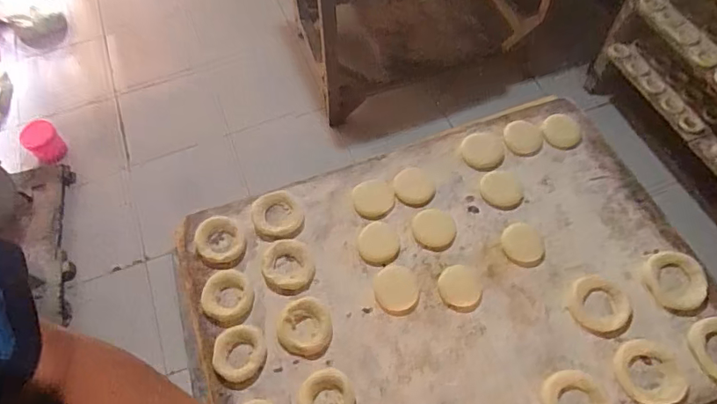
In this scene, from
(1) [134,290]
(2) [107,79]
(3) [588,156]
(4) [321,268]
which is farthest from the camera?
(2) [107,79]

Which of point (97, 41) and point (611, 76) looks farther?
point (97, 41)

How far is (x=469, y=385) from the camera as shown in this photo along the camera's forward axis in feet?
1.881

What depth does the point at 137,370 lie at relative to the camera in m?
0.438

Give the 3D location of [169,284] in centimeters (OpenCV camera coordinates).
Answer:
(-63.8, 27.8, 166.7)

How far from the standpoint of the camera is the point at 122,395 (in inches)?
16.36

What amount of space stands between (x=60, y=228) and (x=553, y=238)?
1.727 m

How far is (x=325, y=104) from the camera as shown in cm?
202.6

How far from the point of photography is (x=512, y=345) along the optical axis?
59.7 centimetres

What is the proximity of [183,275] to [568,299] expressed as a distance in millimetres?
497

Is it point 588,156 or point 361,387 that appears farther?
point 588,156

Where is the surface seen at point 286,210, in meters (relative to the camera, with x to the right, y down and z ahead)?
(-0.098, 0.012, 0.686)

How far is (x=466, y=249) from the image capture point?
0.659 meters

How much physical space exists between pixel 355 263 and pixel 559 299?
9.82 inches

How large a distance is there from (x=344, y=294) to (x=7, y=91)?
1.986 metres

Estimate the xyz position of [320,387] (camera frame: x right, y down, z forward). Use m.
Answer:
(-0.044, 0.211, 0.573)

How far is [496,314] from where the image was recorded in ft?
2.027

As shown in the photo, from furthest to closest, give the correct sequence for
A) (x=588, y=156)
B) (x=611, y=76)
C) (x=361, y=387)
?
1. (x=611, y=76)
2. (x=588, y=156)
3. (x=361, y=387)

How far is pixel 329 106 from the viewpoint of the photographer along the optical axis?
2.021 meters

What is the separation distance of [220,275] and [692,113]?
1.658 meters

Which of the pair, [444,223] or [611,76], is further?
[611,76]

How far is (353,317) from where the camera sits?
2.016 ft

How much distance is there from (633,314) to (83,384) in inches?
23.02
